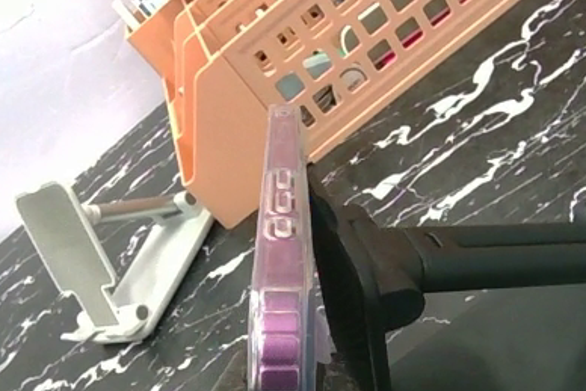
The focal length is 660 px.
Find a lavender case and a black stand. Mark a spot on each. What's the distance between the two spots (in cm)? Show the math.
Lavender case: pixel (283, 292), depth ≈ 11.0 cm
Black stand: pixel (562, 357), depth ≈ 21.3 cm
Gap in the image plane ≈ 8.7 cm
Depth gap = 21.3 - 11.0 = 10.3 cm
Straight-line distance = √(gap in the image plane² + depth gap²) = √(8.7² + 10.3²) = 13.5 cm
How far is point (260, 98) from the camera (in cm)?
38.3
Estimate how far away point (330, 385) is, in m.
0.12
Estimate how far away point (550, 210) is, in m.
0.27
